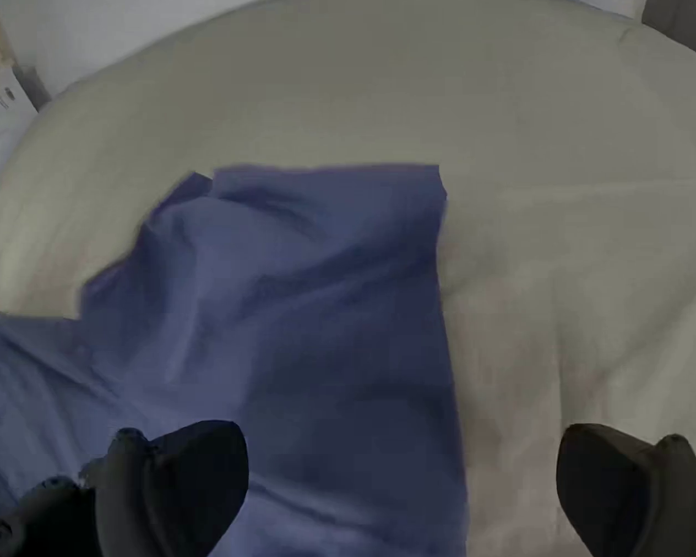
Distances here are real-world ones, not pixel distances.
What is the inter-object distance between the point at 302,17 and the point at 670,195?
551mm

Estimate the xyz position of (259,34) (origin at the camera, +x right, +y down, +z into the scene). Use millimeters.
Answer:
(-156, -372, 381)

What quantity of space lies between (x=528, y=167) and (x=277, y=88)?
0.744 ft

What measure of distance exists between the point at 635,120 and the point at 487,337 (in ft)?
0.80

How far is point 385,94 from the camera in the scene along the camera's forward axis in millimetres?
215

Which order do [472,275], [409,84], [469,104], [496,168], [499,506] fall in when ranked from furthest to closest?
[409,84] → [469,104] → [496,168] → [472,275] → [499,506]

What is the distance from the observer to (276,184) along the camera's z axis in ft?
0.60

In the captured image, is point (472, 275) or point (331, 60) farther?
point (331, 60)

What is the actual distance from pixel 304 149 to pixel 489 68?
0.19 metres

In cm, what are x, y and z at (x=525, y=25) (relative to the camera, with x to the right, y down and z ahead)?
(22.0, -34.9, 28.2)

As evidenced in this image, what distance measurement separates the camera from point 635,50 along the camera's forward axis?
9.01 inches

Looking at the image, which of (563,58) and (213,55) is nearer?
(563,58)

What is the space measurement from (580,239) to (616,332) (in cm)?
5.2

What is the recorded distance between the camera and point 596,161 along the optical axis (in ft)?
0.49

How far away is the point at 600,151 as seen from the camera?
0.15m

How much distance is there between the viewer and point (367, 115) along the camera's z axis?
203 millimetres

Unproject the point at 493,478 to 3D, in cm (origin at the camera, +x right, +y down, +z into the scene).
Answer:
(5.1, 7.6, 9.3)

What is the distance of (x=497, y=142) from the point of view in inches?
6.66

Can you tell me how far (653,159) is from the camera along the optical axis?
5.52 inches

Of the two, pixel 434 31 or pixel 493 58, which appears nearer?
pixel 493 58

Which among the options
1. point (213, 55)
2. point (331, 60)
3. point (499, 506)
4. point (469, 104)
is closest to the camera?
point (499, 506)

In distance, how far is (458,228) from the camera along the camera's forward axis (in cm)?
14.5

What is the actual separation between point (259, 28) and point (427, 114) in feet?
1.40
